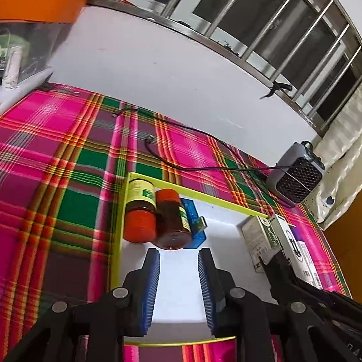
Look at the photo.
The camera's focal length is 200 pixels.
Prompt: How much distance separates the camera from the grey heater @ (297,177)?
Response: 392 millimeters

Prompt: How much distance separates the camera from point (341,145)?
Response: 676 millimeters

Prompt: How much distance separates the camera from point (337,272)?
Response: 350 millimeters

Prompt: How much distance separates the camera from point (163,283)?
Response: 157 millimeters

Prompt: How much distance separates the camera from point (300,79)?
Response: 668 millimeters

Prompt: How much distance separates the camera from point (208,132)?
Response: 690 millimeters

